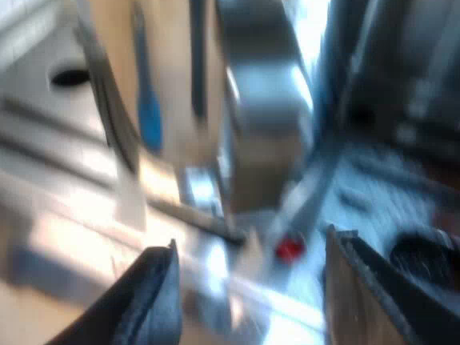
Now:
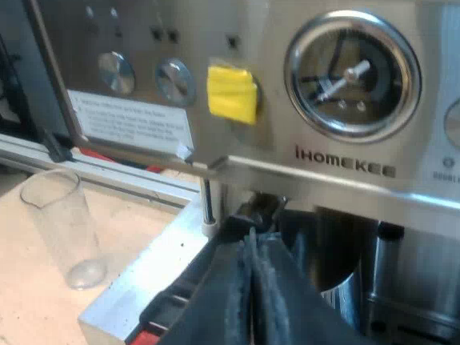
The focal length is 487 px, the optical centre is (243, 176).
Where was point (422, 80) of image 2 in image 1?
out of view
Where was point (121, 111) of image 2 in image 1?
out of view
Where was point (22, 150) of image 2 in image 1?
out of view
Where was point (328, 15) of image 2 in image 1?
out of view
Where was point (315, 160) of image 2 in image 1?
out of view
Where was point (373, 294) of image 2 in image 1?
[351, 60]
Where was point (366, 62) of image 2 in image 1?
out of view
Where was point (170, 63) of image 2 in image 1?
out of view
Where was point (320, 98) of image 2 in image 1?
out of view
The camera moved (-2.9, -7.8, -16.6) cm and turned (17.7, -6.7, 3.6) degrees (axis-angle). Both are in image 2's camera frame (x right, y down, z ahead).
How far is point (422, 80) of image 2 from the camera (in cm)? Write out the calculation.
Match in image 1: out of view, so can't triangulate
Depth ≈ 15.9 cm
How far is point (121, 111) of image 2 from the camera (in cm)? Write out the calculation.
Match in image 1: out of view, so can't triangulate
Depth ≈ 23.4 cm
